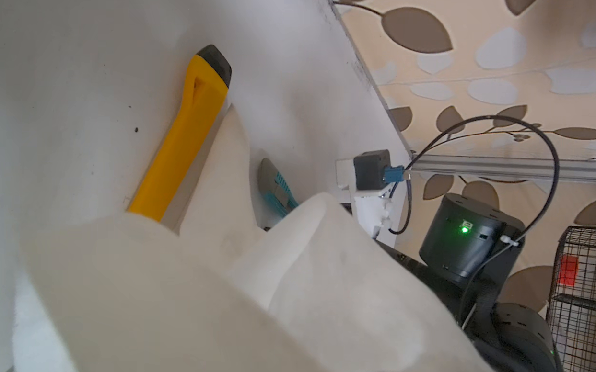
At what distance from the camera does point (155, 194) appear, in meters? 0.240
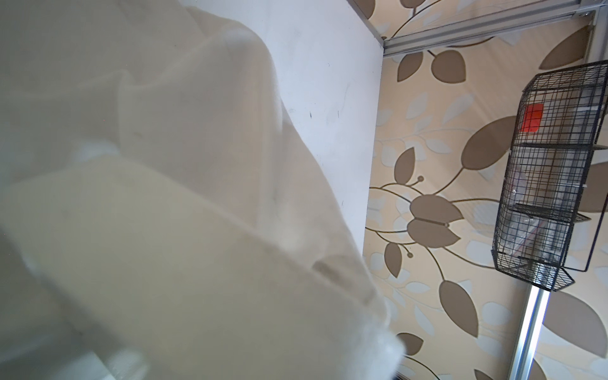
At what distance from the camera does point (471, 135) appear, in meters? 0.549
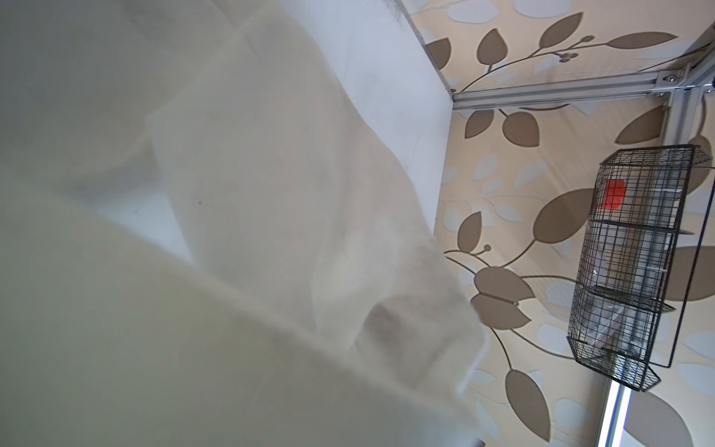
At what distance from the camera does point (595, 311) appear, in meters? 0.448
